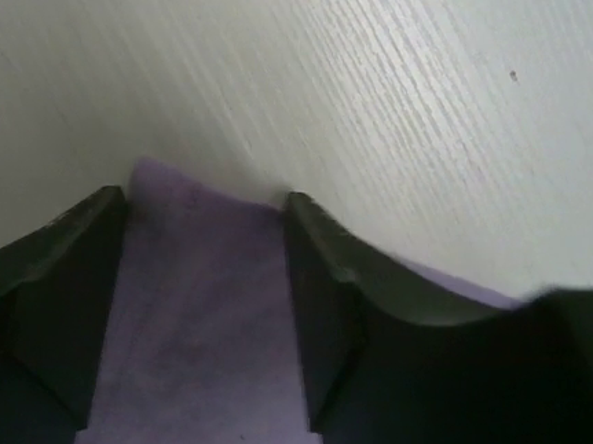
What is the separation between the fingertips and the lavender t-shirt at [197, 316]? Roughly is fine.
3 cm
